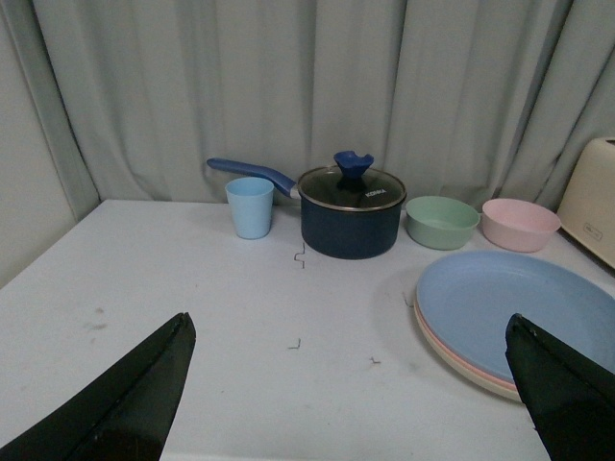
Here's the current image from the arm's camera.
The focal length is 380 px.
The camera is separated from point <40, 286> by 52.3 centimeters.
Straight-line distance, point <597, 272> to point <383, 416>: 44.1 centimeters.
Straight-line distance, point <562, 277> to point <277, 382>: 39.0 centimeters.
